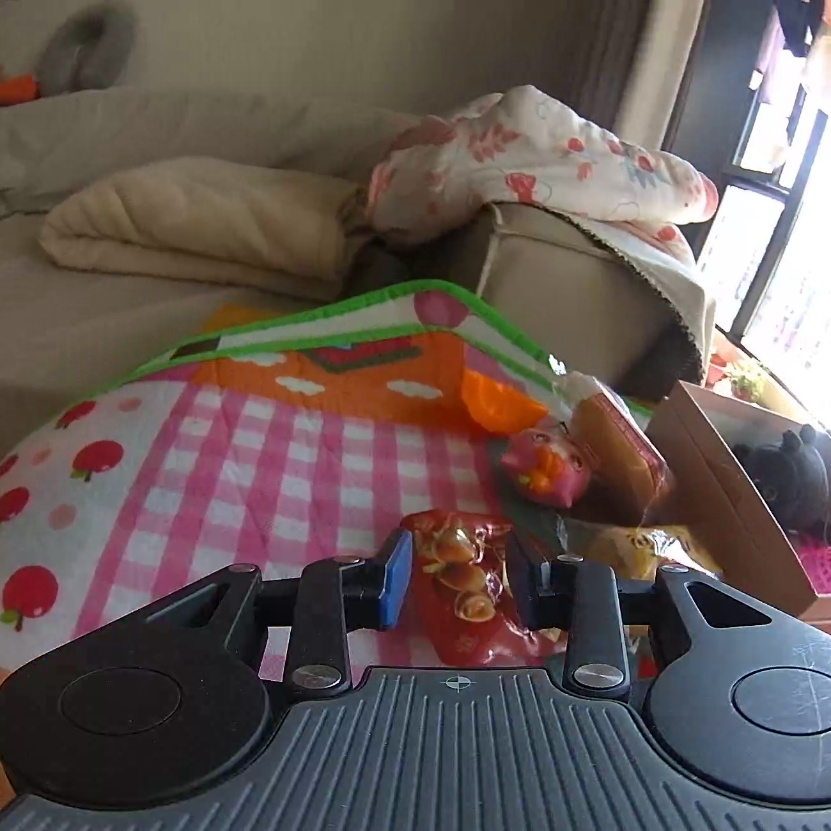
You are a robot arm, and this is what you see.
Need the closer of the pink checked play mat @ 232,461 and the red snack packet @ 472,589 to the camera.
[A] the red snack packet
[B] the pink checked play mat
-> A
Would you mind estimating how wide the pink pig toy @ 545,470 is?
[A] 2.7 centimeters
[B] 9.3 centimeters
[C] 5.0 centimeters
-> C
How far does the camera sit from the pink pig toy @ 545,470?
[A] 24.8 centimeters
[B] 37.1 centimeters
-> A
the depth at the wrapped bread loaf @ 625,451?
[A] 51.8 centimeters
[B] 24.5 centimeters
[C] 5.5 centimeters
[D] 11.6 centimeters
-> B
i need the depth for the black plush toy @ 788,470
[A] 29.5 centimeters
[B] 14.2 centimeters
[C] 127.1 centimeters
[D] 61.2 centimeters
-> A
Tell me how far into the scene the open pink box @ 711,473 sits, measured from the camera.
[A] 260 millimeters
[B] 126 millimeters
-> A
